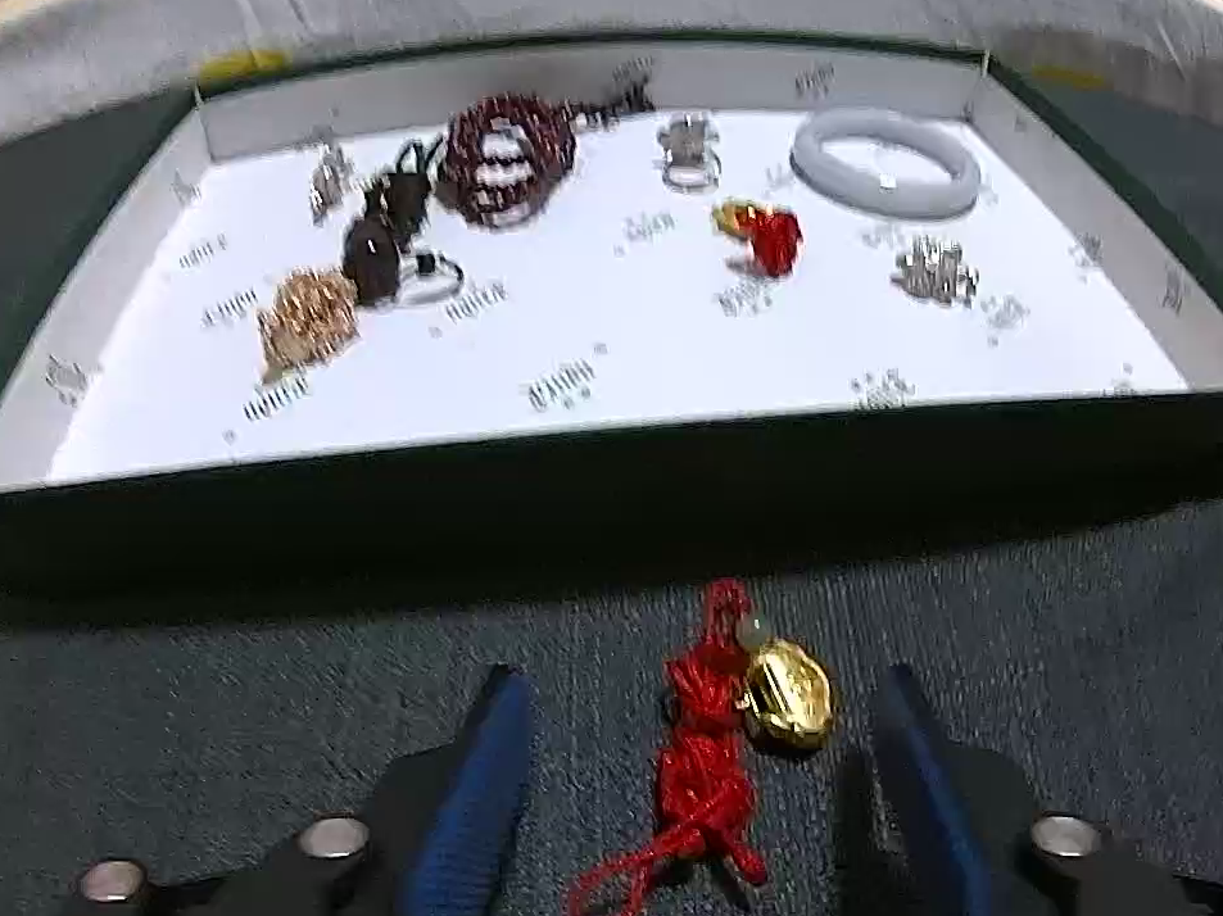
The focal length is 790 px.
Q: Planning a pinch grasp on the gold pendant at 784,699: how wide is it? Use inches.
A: Approx. 0.6 inches
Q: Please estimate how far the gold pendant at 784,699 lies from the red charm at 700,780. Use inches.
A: Approx. 0.9 inches
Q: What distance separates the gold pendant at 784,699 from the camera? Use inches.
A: Approx. 5.1 inches
